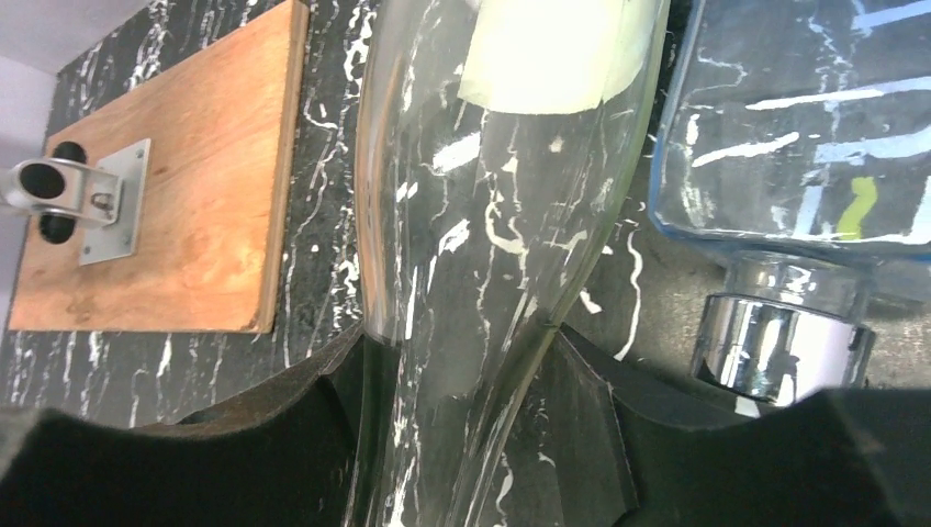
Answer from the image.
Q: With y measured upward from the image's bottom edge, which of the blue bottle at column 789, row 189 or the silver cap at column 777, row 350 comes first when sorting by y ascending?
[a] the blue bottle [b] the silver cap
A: [b]
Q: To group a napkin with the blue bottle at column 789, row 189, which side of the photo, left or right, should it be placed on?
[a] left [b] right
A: [b]
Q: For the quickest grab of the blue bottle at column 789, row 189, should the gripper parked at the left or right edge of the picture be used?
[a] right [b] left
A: [a]
